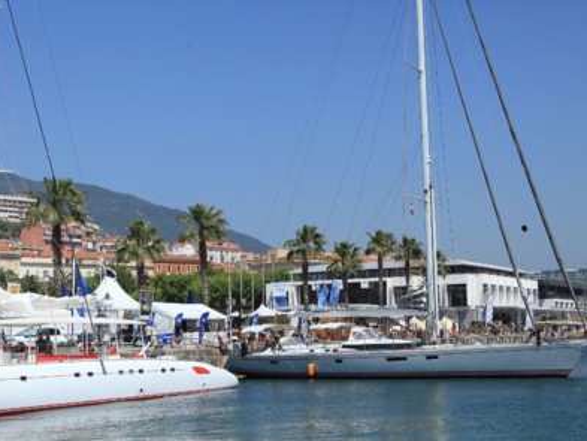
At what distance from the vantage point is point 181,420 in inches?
1261

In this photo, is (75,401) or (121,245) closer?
(75,401)

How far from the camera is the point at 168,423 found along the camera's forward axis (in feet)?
103

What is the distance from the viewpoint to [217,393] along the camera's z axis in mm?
41269

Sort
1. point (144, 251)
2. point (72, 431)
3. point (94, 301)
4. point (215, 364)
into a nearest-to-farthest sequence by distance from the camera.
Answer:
1. point (72, 431)
2. point (94, 301)
3. point (215, 364)
4. point (144, 251)

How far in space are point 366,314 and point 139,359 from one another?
15.9m

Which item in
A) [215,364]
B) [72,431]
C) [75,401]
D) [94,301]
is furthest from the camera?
[215,364]

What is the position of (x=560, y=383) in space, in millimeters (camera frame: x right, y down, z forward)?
(11599, 7068, 42752)

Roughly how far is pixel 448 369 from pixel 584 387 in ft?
20.8

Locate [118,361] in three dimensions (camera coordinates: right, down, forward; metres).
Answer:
(-6.70, 5.38, 37.26)

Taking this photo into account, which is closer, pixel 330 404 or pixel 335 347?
pixel 330 404

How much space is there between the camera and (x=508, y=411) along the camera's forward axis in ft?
110

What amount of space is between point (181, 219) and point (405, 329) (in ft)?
88.6

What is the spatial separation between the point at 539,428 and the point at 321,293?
43375 millimetres

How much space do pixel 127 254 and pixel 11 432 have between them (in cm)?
4547

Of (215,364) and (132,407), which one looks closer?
(132,407)

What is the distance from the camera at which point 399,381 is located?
148 feet

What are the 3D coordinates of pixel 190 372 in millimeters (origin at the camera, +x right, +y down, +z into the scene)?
(-4257, 6293, 40239)

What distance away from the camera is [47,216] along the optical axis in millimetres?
58974

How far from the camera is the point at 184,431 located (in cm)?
2968

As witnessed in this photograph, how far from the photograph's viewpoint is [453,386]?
139 ft

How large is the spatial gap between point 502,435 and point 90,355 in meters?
16.3

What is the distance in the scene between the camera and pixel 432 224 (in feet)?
159
